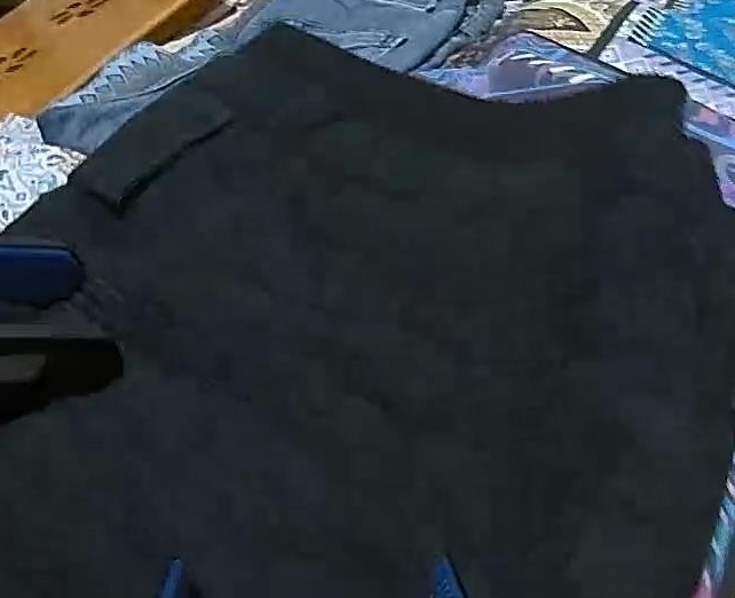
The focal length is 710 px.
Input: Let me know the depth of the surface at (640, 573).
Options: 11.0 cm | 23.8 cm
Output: 11.0 cm
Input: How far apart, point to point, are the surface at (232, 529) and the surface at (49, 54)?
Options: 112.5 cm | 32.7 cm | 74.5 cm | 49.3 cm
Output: 74.5 cm
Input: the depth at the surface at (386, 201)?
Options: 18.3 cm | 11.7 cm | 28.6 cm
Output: 18.3 cm
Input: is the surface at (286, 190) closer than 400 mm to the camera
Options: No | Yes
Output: Yes
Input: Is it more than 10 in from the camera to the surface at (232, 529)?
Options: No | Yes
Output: No
